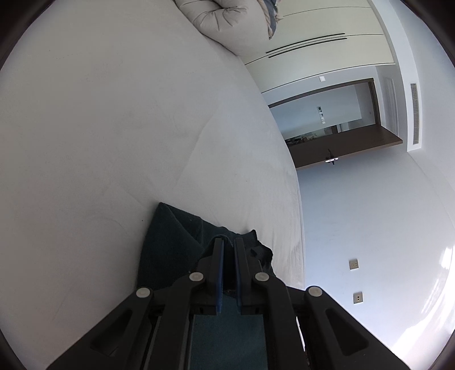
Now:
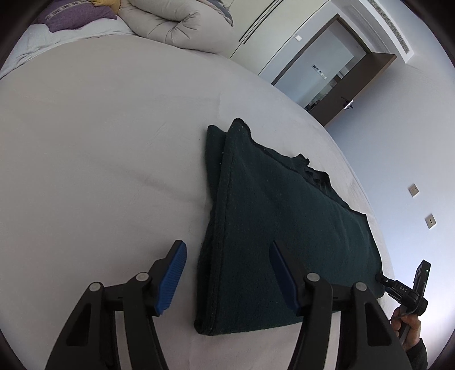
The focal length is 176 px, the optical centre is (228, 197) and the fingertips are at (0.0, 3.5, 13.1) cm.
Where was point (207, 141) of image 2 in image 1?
[150, 225]
